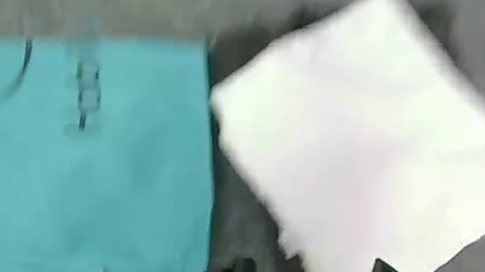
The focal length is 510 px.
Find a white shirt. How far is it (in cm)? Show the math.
Position in the image: (372, 178)
Edges: (300, 30), (445, 263)
Size in the image = √((445 − 300)² + (263 − 30)²) = 274 px
Actual size ≈ 15.4 cm
Depth = focal length × actual size ÷ size in the image = 510 × 15.4 ÷ 274 = 28.7 cm
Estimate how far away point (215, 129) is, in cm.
30.3
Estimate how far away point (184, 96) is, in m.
0.302
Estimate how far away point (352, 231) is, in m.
0.273
